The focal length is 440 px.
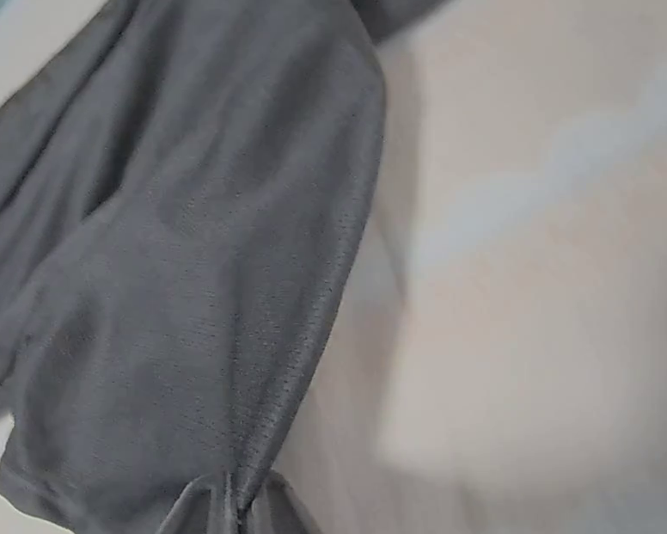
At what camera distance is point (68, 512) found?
119 mm

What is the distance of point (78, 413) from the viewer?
4.91 inches

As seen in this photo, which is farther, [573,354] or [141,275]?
[141,275]

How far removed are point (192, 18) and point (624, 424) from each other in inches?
9.26

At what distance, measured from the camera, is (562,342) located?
90 millimetres

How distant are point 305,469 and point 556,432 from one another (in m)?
0.06

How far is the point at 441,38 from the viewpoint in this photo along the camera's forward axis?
131mm

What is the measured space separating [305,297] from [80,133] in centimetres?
18.5

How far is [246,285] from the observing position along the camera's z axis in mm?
111

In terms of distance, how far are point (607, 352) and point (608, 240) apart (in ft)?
0.08

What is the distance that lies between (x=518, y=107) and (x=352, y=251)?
58 mm

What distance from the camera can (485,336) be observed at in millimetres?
98

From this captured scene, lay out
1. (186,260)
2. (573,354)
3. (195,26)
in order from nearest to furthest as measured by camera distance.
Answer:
1. (573,354)
2. (186,260)
3. (195,26)

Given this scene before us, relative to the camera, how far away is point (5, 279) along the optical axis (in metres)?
0.21

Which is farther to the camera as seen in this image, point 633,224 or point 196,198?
point 196,198

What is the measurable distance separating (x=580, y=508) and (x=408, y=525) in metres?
0.04

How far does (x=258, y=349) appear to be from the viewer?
4.20 inches

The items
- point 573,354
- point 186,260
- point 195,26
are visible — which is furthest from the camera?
point 195,26

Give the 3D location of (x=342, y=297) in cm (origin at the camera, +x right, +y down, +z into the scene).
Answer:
(0.2, 0.8, 11.6)

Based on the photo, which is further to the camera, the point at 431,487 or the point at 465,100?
the point at 465,100

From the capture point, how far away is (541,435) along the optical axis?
85 millimetres

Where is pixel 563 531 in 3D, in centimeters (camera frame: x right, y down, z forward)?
(4.6, 5.0, 7.7)

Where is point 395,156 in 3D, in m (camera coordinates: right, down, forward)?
(0.018, -0.030, 0.122)
